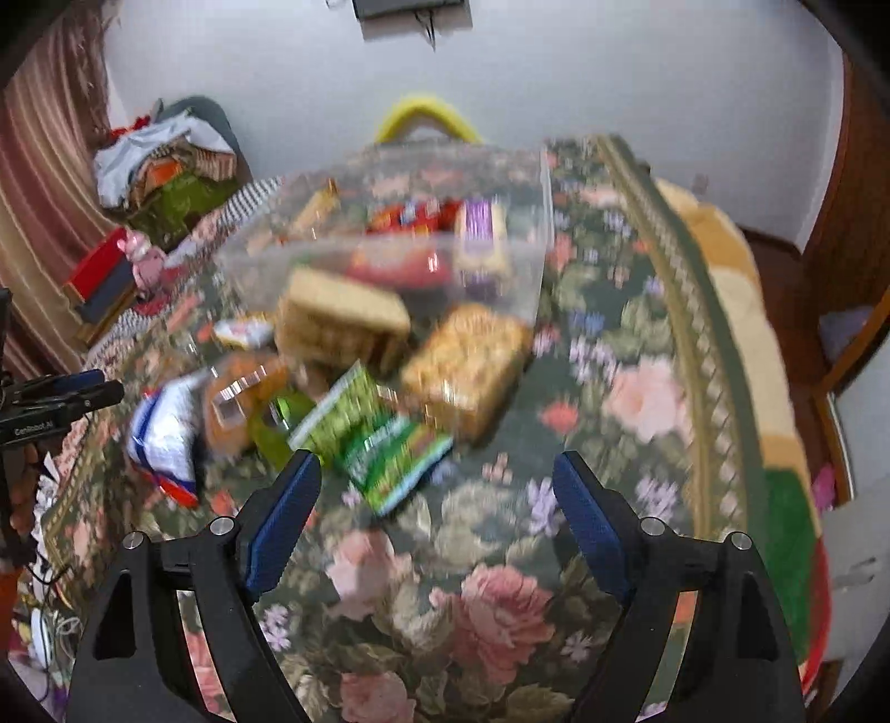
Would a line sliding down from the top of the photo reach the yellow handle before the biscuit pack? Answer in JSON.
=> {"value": "yes"}
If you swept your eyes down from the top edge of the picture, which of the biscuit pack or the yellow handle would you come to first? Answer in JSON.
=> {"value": "the yellow handle"}
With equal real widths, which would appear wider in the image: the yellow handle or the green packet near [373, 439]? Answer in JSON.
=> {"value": "the green packet"}
